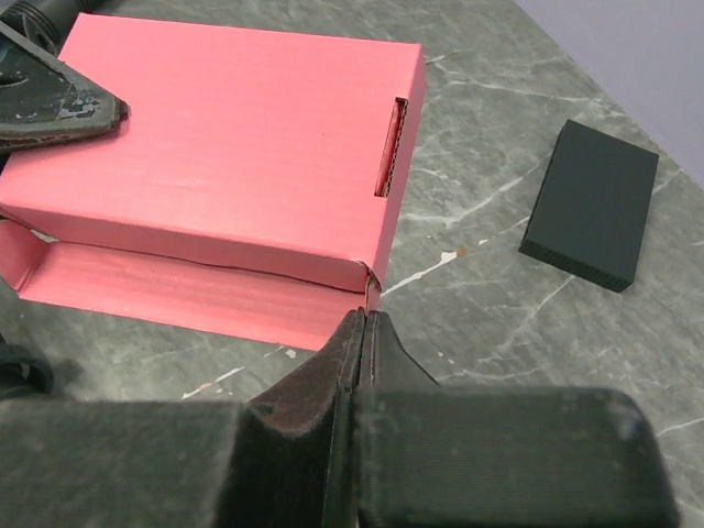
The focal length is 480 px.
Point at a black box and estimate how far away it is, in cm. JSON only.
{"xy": [583, 233], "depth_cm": 43.3}
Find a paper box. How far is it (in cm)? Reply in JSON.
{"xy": [218, 215], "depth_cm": 14.4}
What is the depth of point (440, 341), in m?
0.402
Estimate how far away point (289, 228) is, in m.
0.141
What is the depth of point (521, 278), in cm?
43.5
